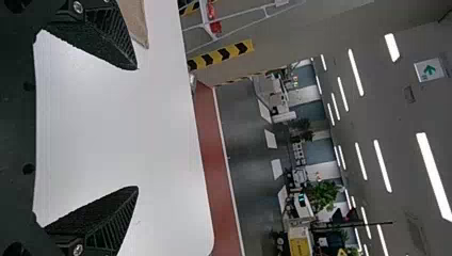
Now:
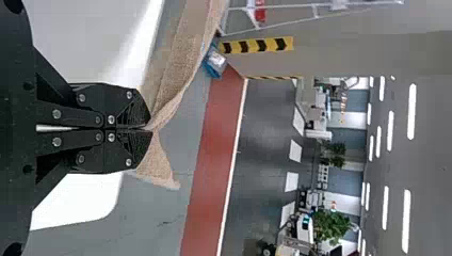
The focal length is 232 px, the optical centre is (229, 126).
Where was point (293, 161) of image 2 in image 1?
[272, 149]
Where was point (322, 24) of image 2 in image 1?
[274, 21]
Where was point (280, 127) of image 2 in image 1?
[252, 122]
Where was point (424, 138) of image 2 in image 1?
[373, 92]
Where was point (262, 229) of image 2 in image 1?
[268, 220]
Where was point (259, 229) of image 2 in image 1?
[266, 221]
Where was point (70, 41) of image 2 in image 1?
[153, 108]
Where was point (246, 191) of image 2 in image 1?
[246, 191]
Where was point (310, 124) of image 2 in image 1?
[274, 110]
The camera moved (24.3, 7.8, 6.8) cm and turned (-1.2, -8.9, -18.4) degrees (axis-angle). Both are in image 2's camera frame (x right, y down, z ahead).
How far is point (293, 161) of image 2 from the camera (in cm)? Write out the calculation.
Match in image 1: (272, 149)
Lens distortion: small
Corrected for the turn = (272, 149) rotated by (1.2, 8.9, 18.4) degrees = (301, 164)
Parallax in x = 301 - 293 = 8 px, too small to triangulate
Depth by eye ~ 716.1 cm
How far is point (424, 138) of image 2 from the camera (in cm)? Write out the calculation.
Match in image 1: (373, 92)
Lens distortion: small
Corrected for the turn = (373, 92) rotated by (1.2, 8.9, 18.4) degrees = (433, 142)
Parallax in x = 433 - 424 = 9 px, too small to triangulate
Depth by eye ~ 444.5 cm
